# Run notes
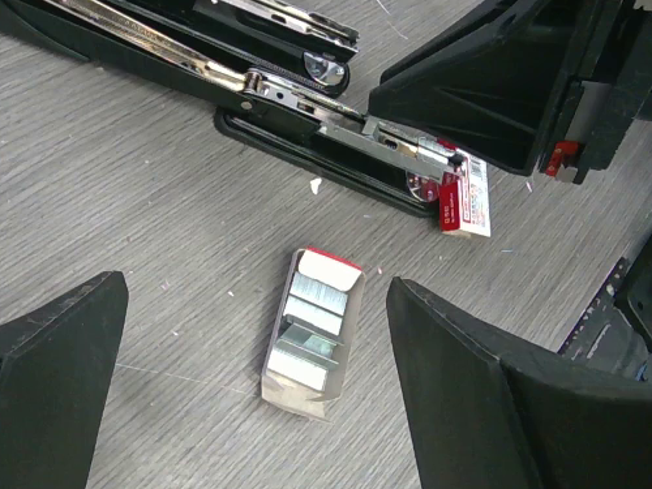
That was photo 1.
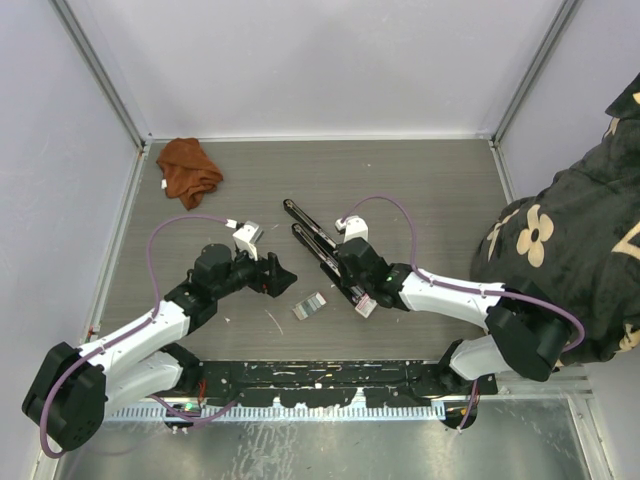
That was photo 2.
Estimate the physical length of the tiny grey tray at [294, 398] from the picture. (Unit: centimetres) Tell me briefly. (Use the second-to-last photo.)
About 8.2 cm, I think.
